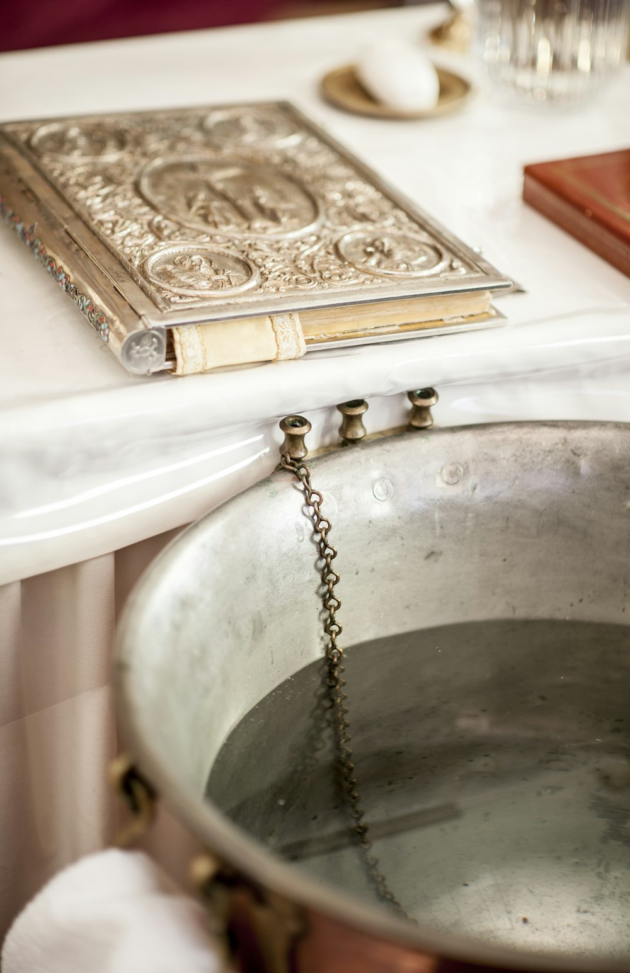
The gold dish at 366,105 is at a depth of 107 cm.
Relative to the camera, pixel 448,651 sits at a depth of 83 cm.
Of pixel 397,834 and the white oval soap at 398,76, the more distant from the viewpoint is the white oval soap at 398,76.
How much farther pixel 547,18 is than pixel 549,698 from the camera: 24 cm.
